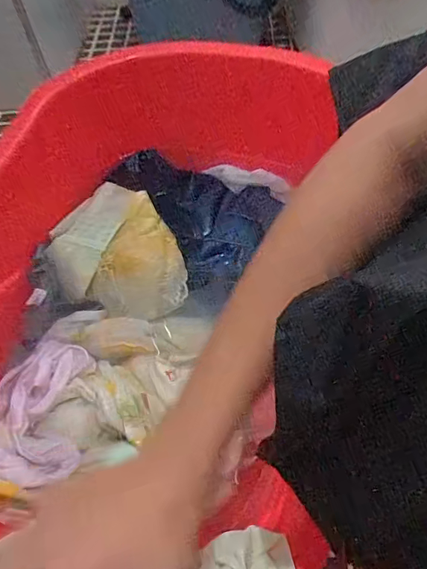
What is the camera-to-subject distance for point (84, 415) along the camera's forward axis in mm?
445

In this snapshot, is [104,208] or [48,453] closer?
[48,453]

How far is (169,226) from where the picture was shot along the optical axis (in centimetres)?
59.1

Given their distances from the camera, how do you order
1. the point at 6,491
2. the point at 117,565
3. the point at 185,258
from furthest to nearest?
the point at 185,258 → the point at 6,491 → the point at 117,565

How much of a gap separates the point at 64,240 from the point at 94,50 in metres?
0.814

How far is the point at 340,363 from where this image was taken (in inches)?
9.28

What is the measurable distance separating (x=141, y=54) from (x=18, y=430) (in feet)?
1.691

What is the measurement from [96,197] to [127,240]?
0.352 ft

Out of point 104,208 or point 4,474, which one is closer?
point 4,474

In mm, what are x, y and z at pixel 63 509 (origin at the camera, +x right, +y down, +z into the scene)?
(-78, 117, 220)

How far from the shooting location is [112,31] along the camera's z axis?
3.922 feet

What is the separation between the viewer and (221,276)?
0.543 meters

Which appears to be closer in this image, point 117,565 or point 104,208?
point 117,565

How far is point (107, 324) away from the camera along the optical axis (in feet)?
1.688

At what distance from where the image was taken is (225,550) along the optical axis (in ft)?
0.842

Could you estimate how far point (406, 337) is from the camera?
22.6 cm

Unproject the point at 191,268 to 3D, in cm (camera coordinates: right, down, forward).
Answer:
(-2.8, -2.0, 54.7)

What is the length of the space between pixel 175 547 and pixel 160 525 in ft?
0.042

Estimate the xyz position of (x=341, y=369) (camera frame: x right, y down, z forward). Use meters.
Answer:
(0.072, 0.047, 0.235)

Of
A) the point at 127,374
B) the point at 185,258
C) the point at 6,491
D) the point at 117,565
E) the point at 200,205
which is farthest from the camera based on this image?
the point at 200,205

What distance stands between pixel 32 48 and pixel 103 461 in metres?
0.860

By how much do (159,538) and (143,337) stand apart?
31.2 cm

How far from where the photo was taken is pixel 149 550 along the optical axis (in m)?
0.204
